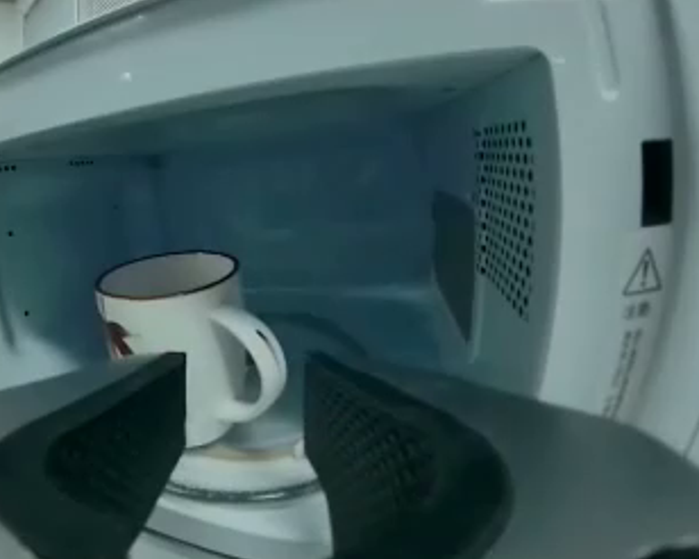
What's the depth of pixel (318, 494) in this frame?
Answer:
It's about 165 mm away.
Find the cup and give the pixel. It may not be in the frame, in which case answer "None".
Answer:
(180, 337)
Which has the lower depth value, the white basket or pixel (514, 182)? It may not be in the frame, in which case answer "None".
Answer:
None
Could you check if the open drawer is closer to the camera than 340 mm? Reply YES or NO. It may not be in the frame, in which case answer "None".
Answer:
None
